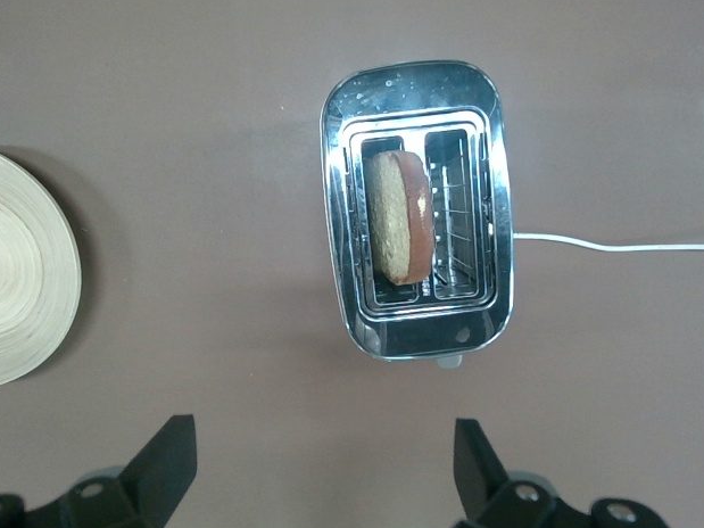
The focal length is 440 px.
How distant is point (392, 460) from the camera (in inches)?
23.43

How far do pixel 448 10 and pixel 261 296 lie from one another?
41.4 centimetres

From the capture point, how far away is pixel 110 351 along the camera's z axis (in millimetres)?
579

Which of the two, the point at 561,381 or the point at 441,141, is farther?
the point at 561,381

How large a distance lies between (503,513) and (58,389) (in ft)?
2.165

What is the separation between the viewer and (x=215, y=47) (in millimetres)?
525

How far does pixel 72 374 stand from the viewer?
0.585m

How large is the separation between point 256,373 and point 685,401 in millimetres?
576

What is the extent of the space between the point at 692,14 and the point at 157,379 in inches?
31.41

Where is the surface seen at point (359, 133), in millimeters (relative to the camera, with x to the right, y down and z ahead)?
(7, -107, 361)

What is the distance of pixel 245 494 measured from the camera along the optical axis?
1.983 ft

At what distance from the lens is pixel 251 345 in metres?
0.575

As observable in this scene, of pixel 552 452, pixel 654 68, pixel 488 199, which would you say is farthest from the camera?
pixel 552 452

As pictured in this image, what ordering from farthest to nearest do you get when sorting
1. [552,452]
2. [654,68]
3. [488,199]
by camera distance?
[552,452]
[654,68]
[488,199]

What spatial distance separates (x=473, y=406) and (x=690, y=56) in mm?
506

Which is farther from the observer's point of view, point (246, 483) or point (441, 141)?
point (246, 483)

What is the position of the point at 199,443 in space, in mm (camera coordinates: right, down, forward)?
(-207, 243, 594)

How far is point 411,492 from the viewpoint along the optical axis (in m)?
0.601

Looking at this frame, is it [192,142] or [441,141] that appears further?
[192,142]

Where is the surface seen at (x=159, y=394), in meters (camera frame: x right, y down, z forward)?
(-0.256, 0.174, 0.586)

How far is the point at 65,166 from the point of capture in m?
0.547

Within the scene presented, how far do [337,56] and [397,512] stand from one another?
1.986 ft

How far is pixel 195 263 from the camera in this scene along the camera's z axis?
0.561 metres
